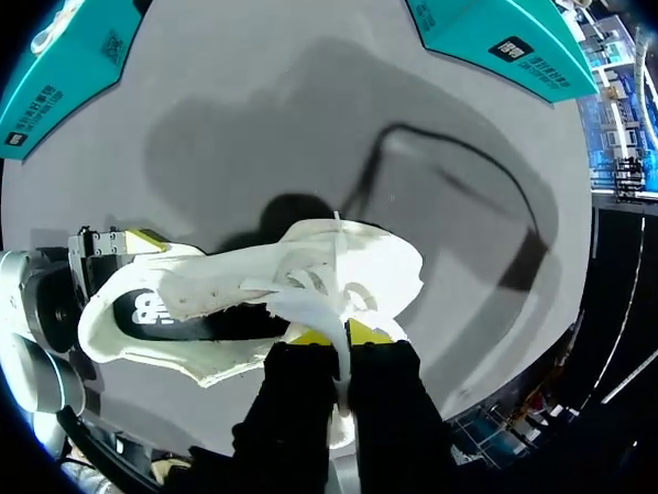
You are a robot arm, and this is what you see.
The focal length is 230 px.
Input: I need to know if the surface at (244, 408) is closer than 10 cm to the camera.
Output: No.
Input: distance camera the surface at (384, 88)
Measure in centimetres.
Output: 20.4 cm.
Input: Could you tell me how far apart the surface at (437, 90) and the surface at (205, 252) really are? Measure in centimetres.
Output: 31.6 cm.
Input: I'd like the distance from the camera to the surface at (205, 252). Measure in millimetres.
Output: 204 mm.
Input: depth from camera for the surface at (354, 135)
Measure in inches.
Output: 8.2 in.
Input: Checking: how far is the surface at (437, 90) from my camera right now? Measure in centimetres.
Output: 21.2 cm.
